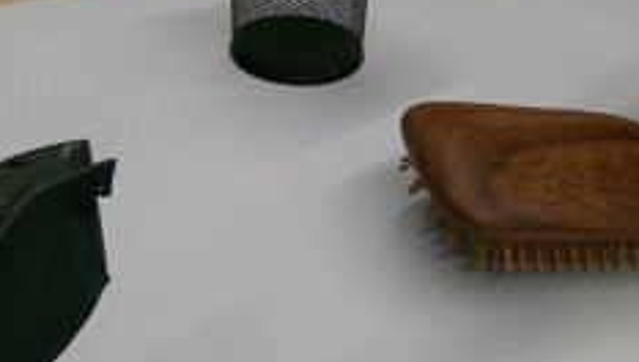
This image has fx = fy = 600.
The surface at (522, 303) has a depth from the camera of 23.2 cm.
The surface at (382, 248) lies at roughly 25.0 cm from the camera.
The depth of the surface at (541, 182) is 22.0 cm.
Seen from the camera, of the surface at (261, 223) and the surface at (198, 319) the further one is the surface at (261, 223).
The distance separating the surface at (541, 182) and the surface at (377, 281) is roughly 7.4 cm.
